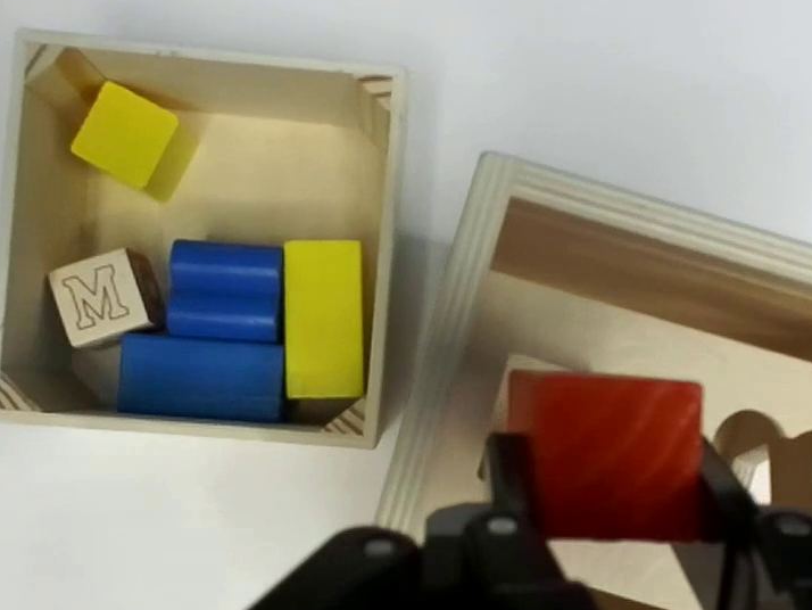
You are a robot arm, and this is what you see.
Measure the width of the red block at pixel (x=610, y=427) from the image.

Approximately 3.0 centimeters.

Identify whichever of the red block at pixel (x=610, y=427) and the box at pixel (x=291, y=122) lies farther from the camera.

The box, by depth.

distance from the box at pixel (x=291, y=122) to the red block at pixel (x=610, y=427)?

Roughly 24.2 centimeters in a straight line.

